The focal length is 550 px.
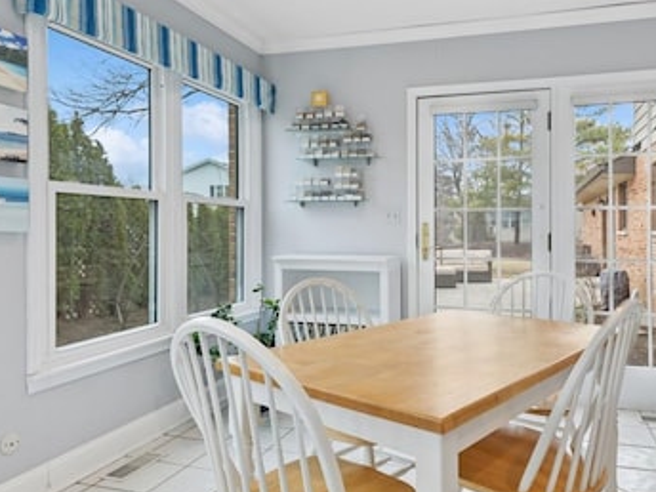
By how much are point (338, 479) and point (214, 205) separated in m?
2.83

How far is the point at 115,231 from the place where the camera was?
9.71 feet

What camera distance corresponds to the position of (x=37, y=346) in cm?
245

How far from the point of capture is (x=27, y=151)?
2.38 meters

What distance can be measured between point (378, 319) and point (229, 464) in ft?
8.52

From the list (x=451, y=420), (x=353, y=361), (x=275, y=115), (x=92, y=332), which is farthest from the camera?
(x=275, y=115)

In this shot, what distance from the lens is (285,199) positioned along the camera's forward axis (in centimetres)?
415

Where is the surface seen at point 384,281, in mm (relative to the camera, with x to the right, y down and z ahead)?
(394, 239, 3656)

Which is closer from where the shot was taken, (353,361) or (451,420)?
(451,420)

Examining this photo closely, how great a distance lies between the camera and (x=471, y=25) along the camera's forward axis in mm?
3590

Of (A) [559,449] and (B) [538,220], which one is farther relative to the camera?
(B) [538,220]

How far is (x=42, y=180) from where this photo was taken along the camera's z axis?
2.47 meters

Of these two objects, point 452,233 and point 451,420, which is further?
point 452,233

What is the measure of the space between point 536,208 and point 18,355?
296 centimetres

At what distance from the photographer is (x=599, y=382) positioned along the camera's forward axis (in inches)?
52.0

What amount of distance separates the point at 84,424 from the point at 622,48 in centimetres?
368

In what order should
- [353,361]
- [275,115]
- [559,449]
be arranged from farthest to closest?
[275,115] → [353,361] → [559,449]

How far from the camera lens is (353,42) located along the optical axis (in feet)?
12.8

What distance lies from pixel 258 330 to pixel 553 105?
2521mm

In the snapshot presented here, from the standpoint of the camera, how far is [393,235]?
3.85 meters

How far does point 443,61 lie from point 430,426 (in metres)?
3.15

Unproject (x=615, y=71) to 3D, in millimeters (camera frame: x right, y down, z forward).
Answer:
(1822, -1104, 3285)

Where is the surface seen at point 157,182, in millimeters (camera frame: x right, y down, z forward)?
(-945, -360, 3225)
